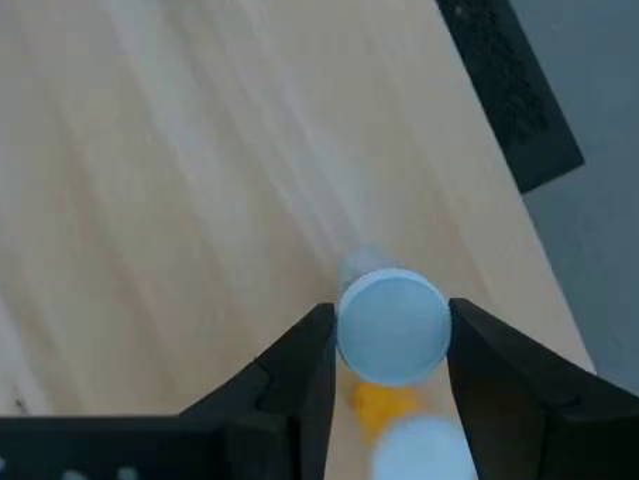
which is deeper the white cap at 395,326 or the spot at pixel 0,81 I'd go with the spot at pixel 0,81.
